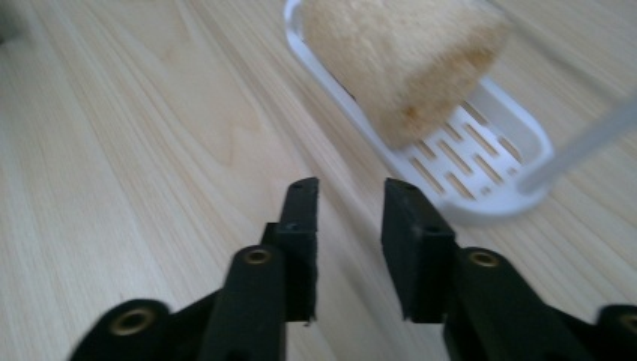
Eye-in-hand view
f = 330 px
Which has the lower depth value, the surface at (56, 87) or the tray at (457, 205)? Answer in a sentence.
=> Looking at the surface at (56, 87) and the tray at (457, 205), the camera sits closer to the tray at (457, 205).
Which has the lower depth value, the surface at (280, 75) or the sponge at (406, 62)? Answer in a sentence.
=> Looking at the surface at (280, 75) and the sponge at (406, 62), the camera sits closer to the sponge at (406, 62).
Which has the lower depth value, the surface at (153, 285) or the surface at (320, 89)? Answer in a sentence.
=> Looking at the surface at (153, 285) and the surface at (320, 89), the camera sits closer to the surface at (153, 285).
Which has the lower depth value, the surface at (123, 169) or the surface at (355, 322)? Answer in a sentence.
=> Looking at the surface at (123, 169) and the surface at (355, 322), the camera sits closer to the surface at (355, 322).
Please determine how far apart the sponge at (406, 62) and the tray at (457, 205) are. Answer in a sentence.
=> In the real scene, the sponge at (406, 62) and the tray at (457, 205) are separated by 6.5 centimeters, point to point.
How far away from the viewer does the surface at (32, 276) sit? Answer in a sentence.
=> The surface at (32, 276) lies at roughly 13.8 centimeters from the camera.
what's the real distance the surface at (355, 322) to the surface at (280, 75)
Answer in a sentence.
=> The actual distance between the surface at (355, 322) and the surface at (280, 75) is close to 13.2 centimeters.
